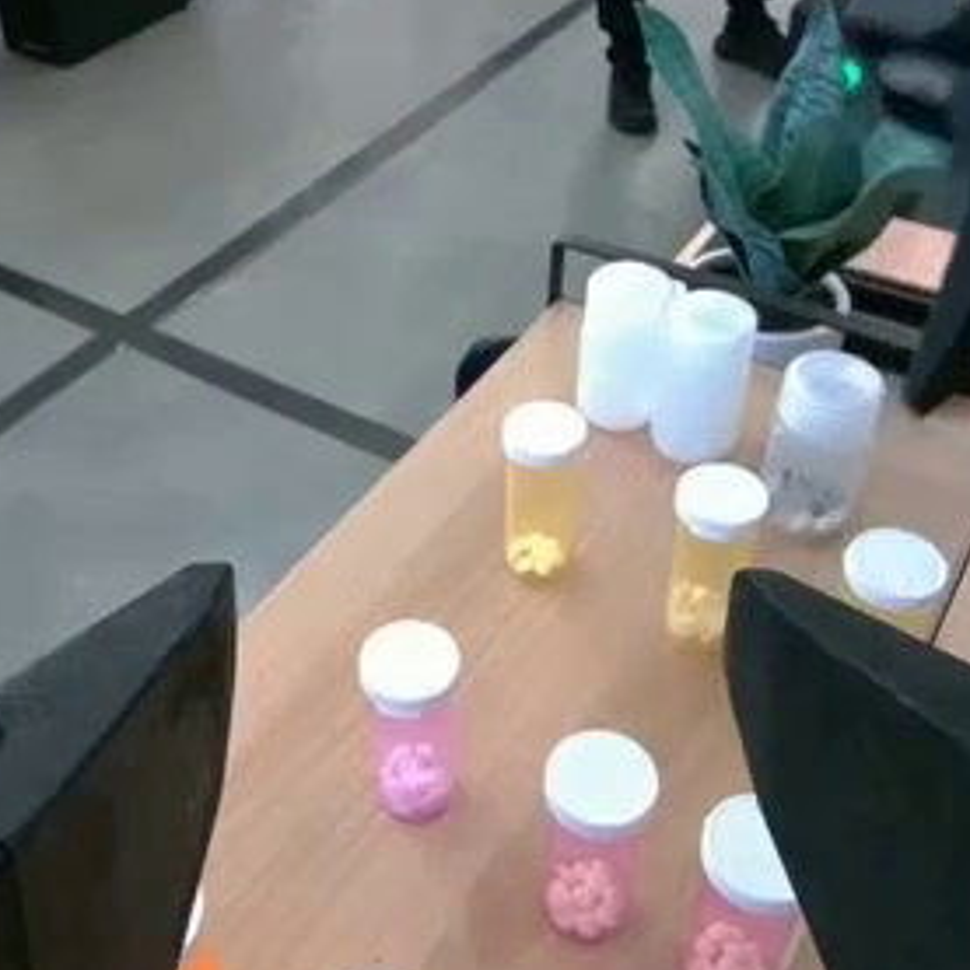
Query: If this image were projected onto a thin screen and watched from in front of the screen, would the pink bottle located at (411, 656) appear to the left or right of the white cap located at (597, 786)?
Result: left
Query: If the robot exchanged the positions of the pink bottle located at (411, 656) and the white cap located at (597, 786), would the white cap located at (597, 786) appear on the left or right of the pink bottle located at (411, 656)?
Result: left
